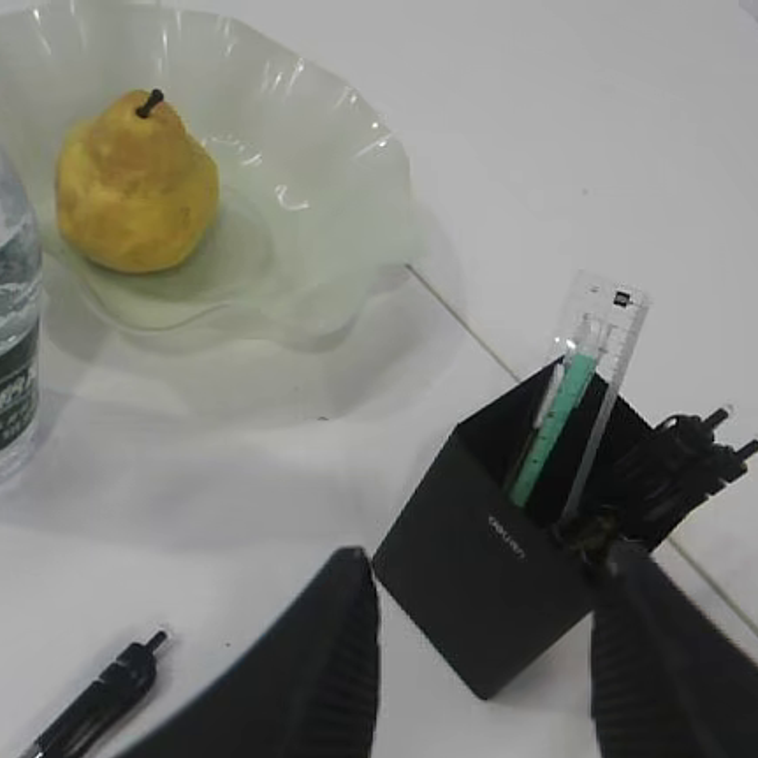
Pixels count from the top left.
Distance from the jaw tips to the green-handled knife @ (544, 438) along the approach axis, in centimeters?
20 centimeters
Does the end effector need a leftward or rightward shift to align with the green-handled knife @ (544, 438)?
right
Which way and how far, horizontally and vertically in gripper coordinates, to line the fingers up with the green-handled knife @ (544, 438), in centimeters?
right: 3 centimeters and down: 8 centimeters
